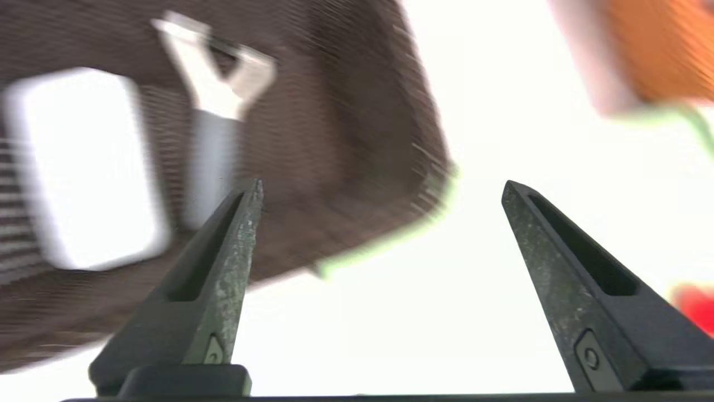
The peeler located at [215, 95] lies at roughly 0.28 m from the camera.
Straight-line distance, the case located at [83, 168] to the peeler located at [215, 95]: 0.11 m.
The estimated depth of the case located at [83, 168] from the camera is 0.26 m.
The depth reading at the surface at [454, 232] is 0.30 m.
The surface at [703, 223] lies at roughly 0.33 m from the camera.
